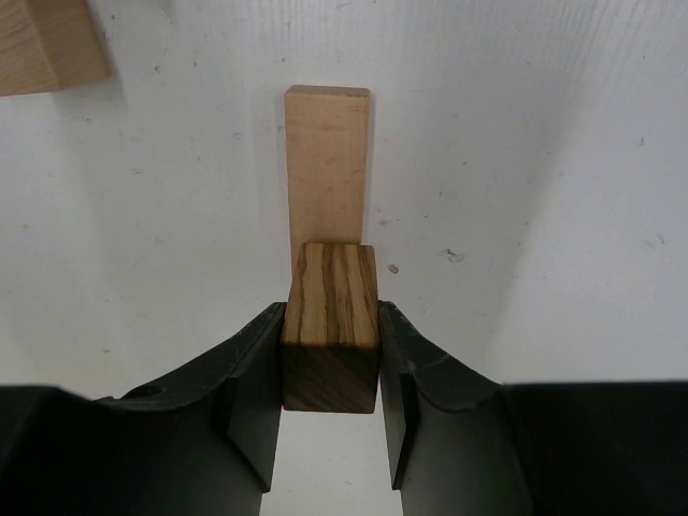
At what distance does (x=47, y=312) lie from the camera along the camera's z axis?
229 millimetres

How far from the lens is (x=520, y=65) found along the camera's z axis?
148mm

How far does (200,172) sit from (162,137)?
2.0 centimetres

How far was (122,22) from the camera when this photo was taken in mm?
150

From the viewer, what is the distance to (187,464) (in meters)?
0.06

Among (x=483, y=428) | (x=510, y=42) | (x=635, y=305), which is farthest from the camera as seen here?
(x=635, y=305)

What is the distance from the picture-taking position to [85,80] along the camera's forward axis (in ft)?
0.48

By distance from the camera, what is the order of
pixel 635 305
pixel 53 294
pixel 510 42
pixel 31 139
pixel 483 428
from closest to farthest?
1. pixel 483 428
2. pixel 510 42
3. pixel 31 139
4. pixel 635 305
5. pixel 53 294

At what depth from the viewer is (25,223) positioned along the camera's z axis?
199 millimetres

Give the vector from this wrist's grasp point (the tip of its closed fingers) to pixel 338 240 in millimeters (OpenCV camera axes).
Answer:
(2, -26, 27)

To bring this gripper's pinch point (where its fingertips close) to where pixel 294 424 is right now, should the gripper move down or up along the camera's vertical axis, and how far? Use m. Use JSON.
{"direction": "down", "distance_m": 0.085}

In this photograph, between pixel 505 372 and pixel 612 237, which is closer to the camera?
pixel 612 237

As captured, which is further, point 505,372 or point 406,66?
point 505,372

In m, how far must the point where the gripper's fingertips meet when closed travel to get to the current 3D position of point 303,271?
0.02

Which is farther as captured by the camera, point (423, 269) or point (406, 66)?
point (423, 269)

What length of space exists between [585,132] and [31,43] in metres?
0.19

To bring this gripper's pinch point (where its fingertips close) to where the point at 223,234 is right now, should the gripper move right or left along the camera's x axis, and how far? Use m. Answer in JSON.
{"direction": "left", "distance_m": 0.051}

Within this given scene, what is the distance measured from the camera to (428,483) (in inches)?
2.66

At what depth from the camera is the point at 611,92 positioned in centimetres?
15.1

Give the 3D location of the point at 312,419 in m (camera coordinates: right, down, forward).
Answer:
(-0.022, 0.097, 0.261)

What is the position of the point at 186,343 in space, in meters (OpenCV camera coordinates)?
(-0.089, 0.044, 0.233)

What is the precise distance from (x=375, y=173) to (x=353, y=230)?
0.083 feet

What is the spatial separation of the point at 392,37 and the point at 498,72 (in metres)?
0.04

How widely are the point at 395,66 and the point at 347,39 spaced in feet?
0.06

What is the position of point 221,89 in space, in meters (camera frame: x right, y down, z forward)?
(-0.048, -0.067, 0.160)

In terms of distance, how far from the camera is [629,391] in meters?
0.03

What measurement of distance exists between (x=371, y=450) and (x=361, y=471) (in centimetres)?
2.5
